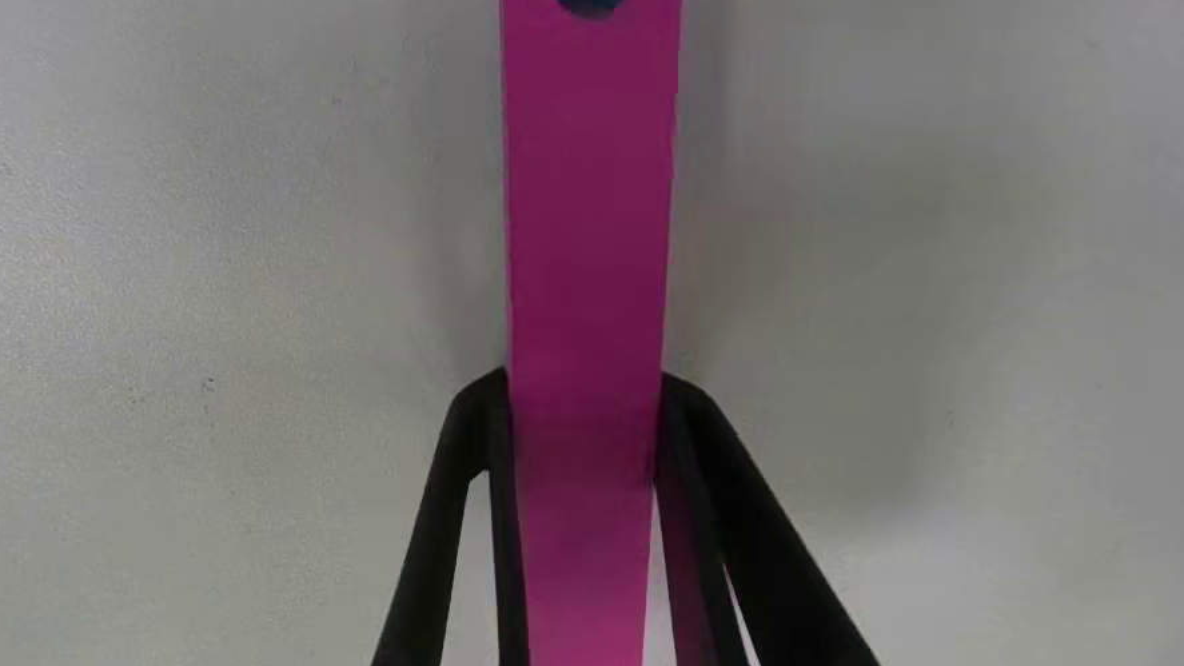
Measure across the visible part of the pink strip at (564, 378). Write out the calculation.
Real span ≈ 1.9 cm
Endpoints: (509, 378), (661, 378)
Span in pixels = 661 - 509 = 152 px
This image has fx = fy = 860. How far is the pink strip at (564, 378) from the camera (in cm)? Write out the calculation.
Distance = focal length · real span / span in pixels = 860 · 1.9 / 152 = 10.8 cm
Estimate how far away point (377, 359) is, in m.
0.122
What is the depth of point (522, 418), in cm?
11.0
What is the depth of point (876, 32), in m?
0.102
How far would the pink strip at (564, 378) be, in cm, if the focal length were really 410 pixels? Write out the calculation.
Distance = focal length · real span / span in pixels = 410 · 1.9 / 152 = 5.1 cm
